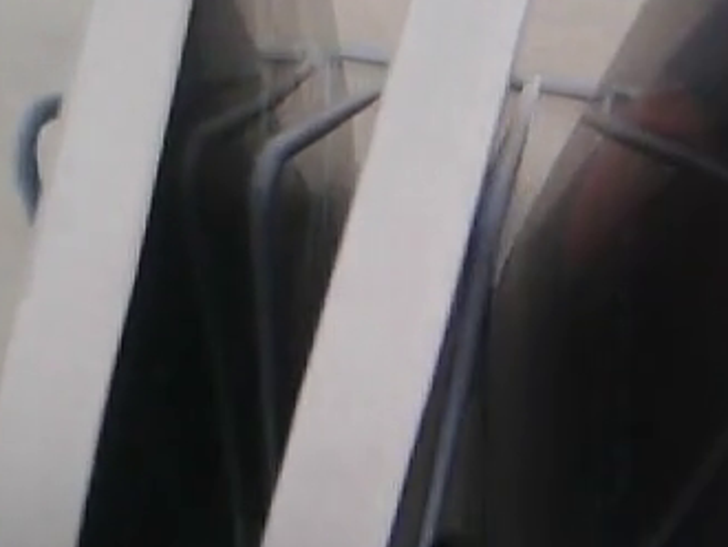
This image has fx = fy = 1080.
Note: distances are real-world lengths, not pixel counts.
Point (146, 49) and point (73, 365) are 32 millimeters apart.
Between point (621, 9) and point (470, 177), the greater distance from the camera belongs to point (621, 9).
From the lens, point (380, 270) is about 102 millimeters away.
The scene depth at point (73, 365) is 100 millimeters.
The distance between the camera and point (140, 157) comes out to 105 millimeters.
